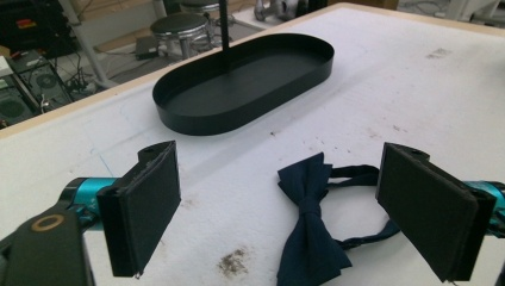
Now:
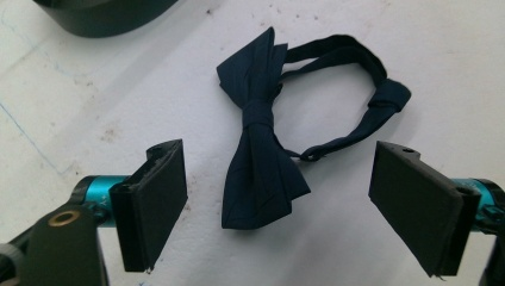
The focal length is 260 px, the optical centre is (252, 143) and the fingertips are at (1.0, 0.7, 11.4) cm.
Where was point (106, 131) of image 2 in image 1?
[186, 200]
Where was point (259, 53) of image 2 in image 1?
[313, 166]
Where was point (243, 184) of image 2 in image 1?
[298, 256]
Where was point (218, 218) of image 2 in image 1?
[271, 283]
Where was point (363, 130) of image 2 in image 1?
[387, 233]
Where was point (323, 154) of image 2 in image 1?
[360, 243]
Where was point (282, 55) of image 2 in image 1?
[329, 171]
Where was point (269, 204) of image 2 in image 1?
[322, 269]
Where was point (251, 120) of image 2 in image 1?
[308, 210]
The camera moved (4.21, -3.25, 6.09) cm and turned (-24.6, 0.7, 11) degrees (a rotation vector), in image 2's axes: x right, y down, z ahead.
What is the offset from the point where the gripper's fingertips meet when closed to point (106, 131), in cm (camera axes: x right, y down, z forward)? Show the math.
Match in image 1: (186, 200)
Lens distortion: small
Without the rotation = (186, 200) rotated by (24.6, -0.7, -11) degrees = (185, 99)
Parallax in x = 185 − 106 = 79 px
Pixels from centre = 185 − 252 = -67 px
Depth = (focal length × move right − pixels from centre × move ahead) / parallax = (260 × 4.21 − (-67) × 6.09) / 79 = (1094.6 − (-408.03)) / 79 = 1502.63 / 79 = 19.0 cm
Right of the camera ≈ -10.8 cm
Down from the camera ≈ -0.8 cm
From the fingertips = (right, down, depth) − fingertips = (-10.8, -0.8, 19.0) − (1.0, 0.7, 11.4) = (-11.8, -1.5, 7.6) cm
Would closing now pinch that exact spot? no
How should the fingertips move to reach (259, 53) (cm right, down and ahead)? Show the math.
Match in image 1: (313, 166)
Lens distortion: small
Without the rotation = (313, 166) rotated by (24.6, -0.7, -11) degrees = (306, 38)
Parallax in x = 306 − 259 = 47 px
Pixels from centre = 306 − 252 = 54 px
Depth = (focal length × move right − pixels from centre × move ahead) / parallax = (260 × 4.21 − 54 × 6.09) / 47 = (1094.6 − 328.86) / 47 = 765.74 / 47 = 16.3 cm
Right of the camera = (x − centre x) × depth / focal length = (259 − 252) × 16.3 / 260 = 0.4 cm
Down from the camera = (y − centre y) × depth / focal length = (53 − 143) × 16.3 / 260 = -5.6 cm
From the fingertips = (right, down, depth) − fingertips = (0.4, -5.6, 16.3) − (1.0, 0.7, 11.4) = (-0.6, -6.3, 4.9) cm
Would closing now pinch that exact spot? no
